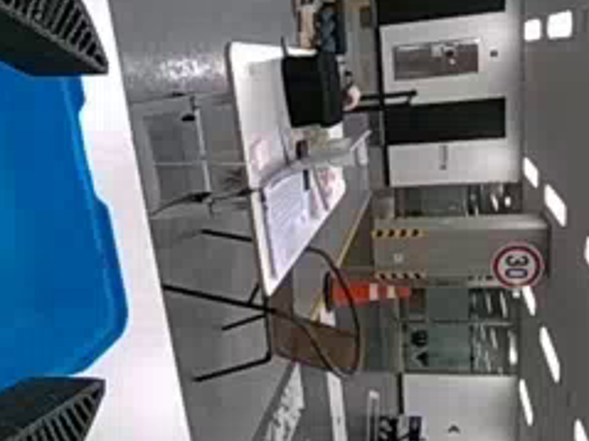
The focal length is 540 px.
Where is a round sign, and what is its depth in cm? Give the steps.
Location: (516, 259)
Edge pixels: (494, 266), (543, 266)
Span in the image = 543 - 494 = 49 px
True span ≈ 44.4 cm
Depth = focal length × true span / span in the image = 540 × 44.4 / 49 = 489.3 cm
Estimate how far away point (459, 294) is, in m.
10.41
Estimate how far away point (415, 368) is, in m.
9.77
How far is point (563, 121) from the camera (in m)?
6.51
